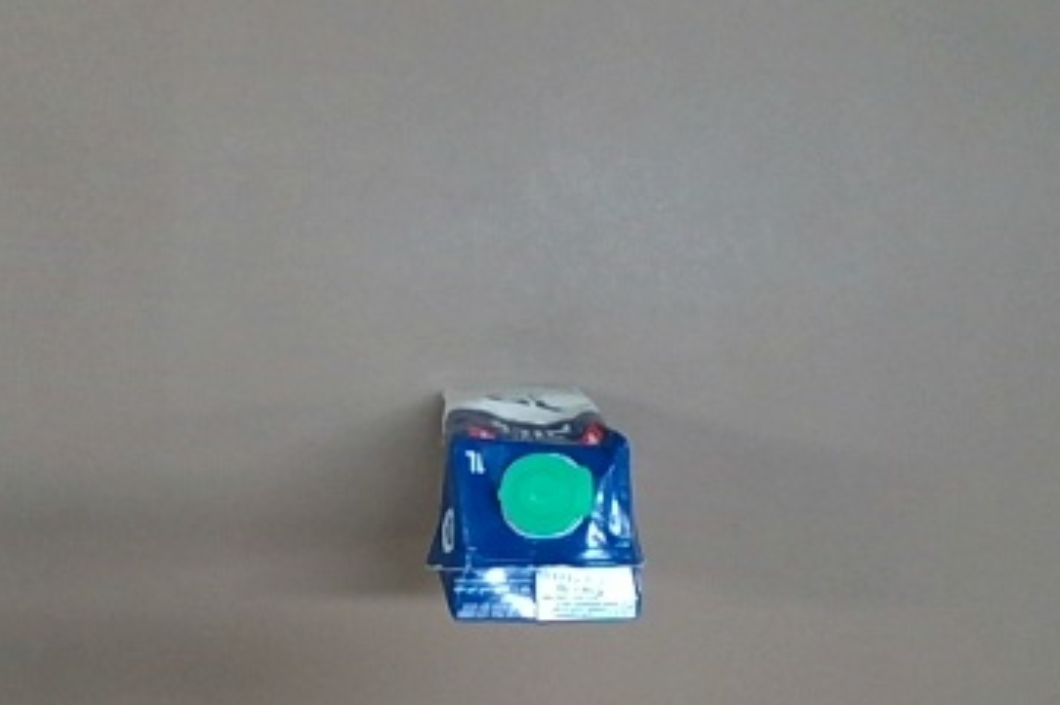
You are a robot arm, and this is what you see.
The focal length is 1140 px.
### Is the width of the green cap at 546,495 above 3 inches? Return JSON.
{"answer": false}

